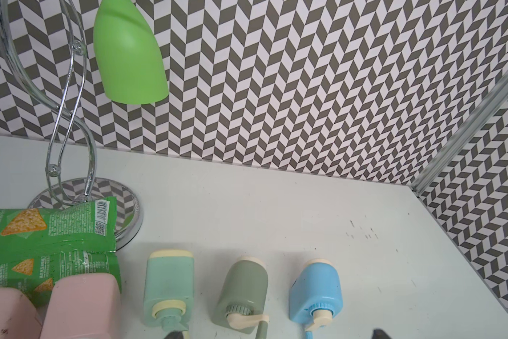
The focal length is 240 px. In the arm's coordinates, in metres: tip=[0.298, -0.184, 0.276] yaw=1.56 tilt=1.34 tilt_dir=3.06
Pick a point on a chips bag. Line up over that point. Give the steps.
Chips bag: at (45, 235)
Spot straight below the gripper: below the image
Offset right in the image ≈ -0.210 m
Offset up in the image ≈ 0.152 m
Image right, in the arm's axes = (cos(yaw), sin(yaw)) = (cos(1.56), sin(1.56)) = (0.011, 1.000)
Image up, in the arm's axes = (-sin(yaw), cos(yaw)) = (-1.000, 0.011)
Move = offset right × image right + offset up × image up = -0.210 × (0.011, 1.000) + 0.152 × (-1.000, 0.011) = (-0.154, -0.208) m
New position = tip + move = (0.298, -0.184) + (-0.154, -0.208) = (0.144, -0.392) m
Length of the move = √((-0.154)² + (-0.208)²) = 0.259 m
Lined up already (within 0.02 m)? 0.259 ≥ 0.02, so no
